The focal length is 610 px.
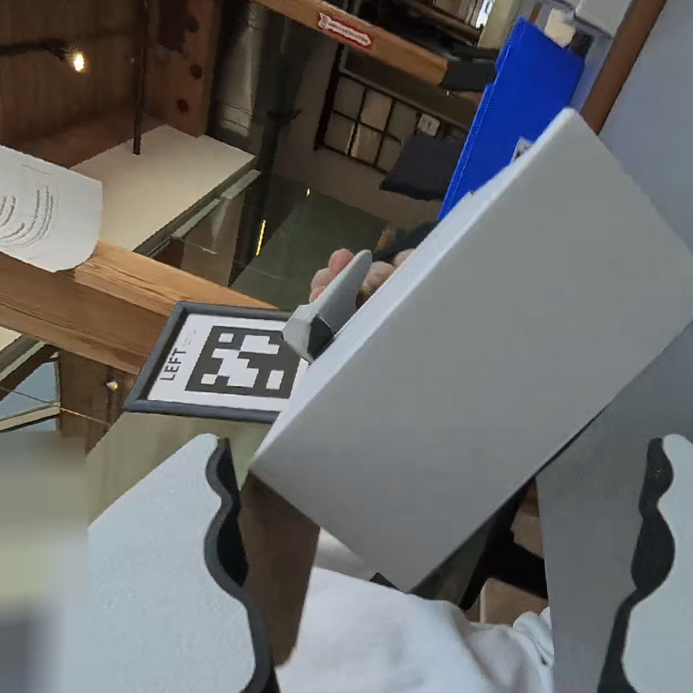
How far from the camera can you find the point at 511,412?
0.135m

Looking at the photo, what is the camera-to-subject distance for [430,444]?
13.7cm

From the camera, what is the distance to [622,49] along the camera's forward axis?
73.5cm

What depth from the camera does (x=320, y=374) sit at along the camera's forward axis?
0.535 feet

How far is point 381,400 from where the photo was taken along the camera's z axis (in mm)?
137

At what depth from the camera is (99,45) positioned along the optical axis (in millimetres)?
5186

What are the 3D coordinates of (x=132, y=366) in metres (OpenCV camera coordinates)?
(-0.414, 0.068, 1.330)

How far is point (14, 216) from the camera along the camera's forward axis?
123.8 centimetres

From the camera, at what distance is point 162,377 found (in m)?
0.946

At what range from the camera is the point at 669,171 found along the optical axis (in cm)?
49.3
